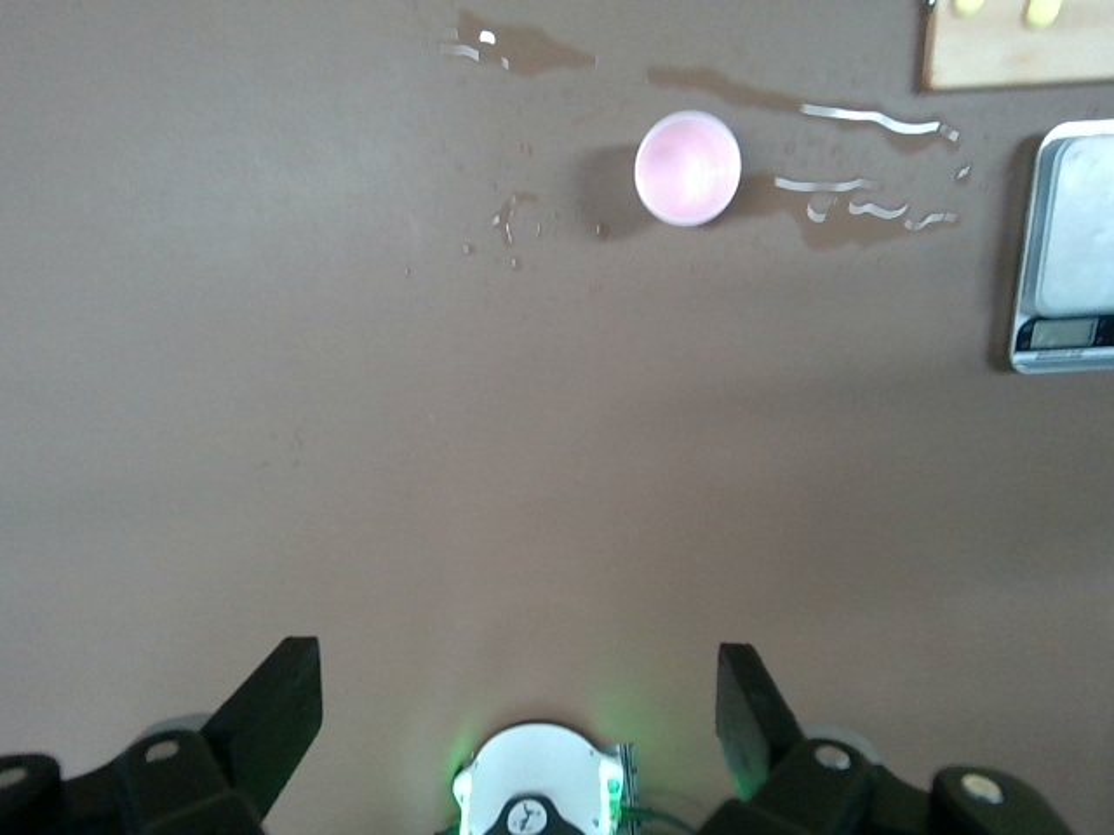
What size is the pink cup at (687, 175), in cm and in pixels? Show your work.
Physical size ~ 8.1 cm
Edges: (687, 112), (687, 225)
Size in the image = 225 - 112 = 113 px
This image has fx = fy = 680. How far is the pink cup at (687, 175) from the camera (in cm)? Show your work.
Depth = focal length * physical size / size in the image = 680 * 8.1 / 113 = 48.7 cm
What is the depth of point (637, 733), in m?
0.741
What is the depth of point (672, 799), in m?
0.769
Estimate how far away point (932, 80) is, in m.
0.534
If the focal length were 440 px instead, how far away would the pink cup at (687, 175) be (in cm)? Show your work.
Depth = focal length * physical size / size in the image = 440 * 8.1 / 113 = 31.5 cm
